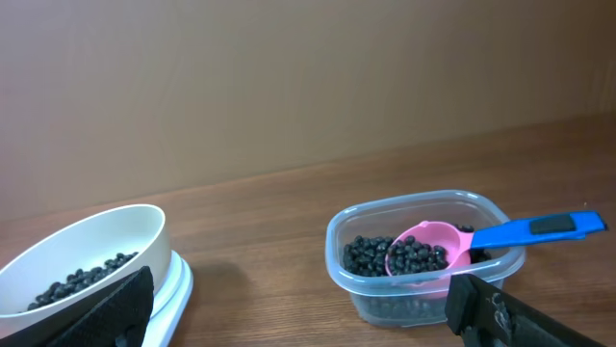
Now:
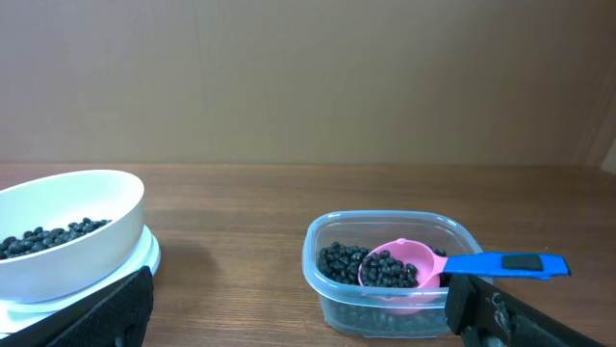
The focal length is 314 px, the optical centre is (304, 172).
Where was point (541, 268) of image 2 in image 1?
[574, 227]
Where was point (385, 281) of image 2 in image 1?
[413, 268]
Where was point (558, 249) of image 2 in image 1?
[596, 203]
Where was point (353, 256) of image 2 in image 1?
[378, 247]
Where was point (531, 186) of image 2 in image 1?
[557, 143]
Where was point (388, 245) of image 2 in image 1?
[411, 230]
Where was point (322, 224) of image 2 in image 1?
[341, 221]
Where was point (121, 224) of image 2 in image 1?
[149, 253]
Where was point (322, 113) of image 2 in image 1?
[327, 110]
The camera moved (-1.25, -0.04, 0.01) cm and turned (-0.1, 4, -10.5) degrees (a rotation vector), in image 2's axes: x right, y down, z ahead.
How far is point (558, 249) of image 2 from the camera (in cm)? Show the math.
Same point in image 1: (596, 203)
Lens distortion: small
Corrected for the turn = (596, 203) rotated by (0.1, -4, 10.5) degrees = (548, 248)
Shift in x = 548 - 558 = -10 px
Pixels from centre = 548 - 304 = 244 px
Depth = (focal length · move right - pixels from centre · move ahead) / shift = (314 · (-1.25) - 244 · 0.01) / (-10) = (-392.5 - 2.44) / (-10) = -394.94 / (-10) = 39.5 cm
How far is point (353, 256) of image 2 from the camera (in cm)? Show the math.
Same point in image 1: (378, 247)
Lens distortion: small
Corrected for the turn = (378, 247) rotated by (0.1, -4, 10.5) degrees = (341, 256)
Shift in x = 341 - 353 = -12 px
Pixels from centre = 341 - 304 = 37 px
Depth = (focal length · move right - pixels from centre · move ahead) / shift = (314 · (-1.25) - 37 · 0.01) / (-12) = (-392.5 - 0.37) / (-12) = -392.87 / (-12) = 32.7 cm
